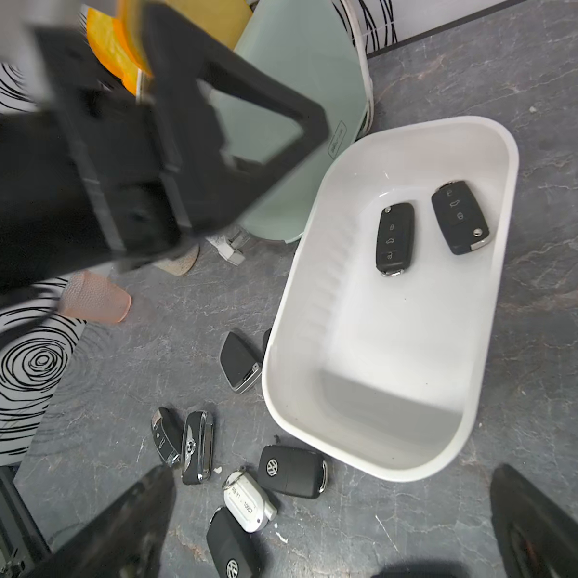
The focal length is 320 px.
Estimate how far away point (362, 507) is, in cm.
24.8
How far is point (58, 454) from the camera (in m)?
0.51
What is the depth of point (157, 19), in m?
0.10
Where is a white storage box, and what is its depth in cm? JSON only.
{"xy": [373, 374], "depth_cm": 27.8}
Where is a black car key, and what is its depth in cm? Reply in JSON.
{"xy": [463, 223], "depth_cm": 26.7}
